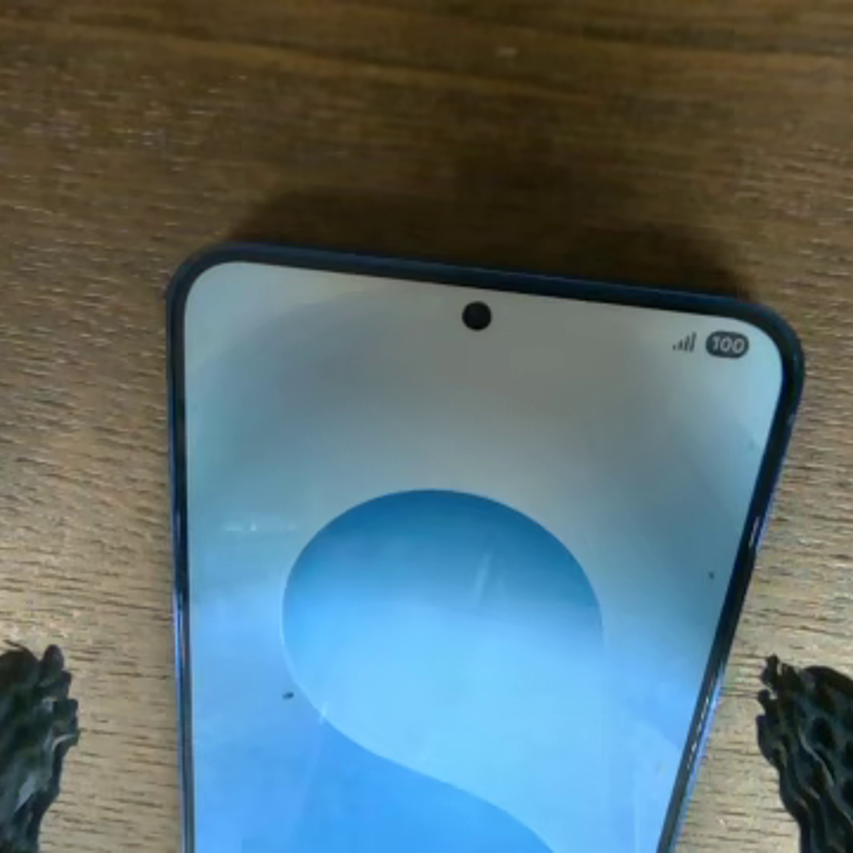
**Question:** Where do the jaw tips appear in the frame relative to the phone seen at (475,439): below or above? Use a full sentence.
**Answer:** In the frame, the jaw tips are below the phone seen at (475,439).

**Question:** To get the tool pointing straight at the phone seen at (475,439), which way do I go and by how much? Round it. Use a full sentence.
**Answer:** You point straight at the phone after moving 0.01 metres to the right and 0.03 metres up.

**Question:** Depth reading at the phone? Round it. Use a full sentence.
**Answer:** The distance from the camera to the phone is 0.10 metres.

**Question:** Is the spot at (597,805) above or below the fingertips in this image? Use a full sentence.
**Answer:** In the image, the spot at (597,805) is below the fingertips.

